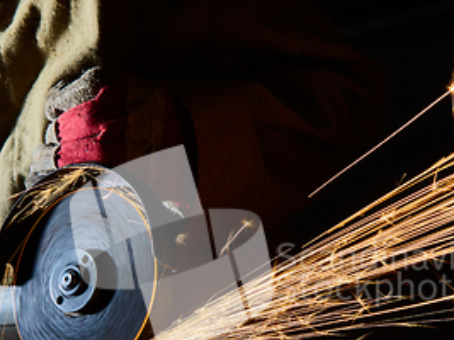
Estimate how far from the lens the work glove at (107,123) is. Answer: 53.3 cm.
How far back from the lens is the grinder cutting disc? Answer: 45.0 cm.
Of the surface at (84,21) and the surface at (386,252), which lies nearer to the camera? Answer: The surface at (84,21).
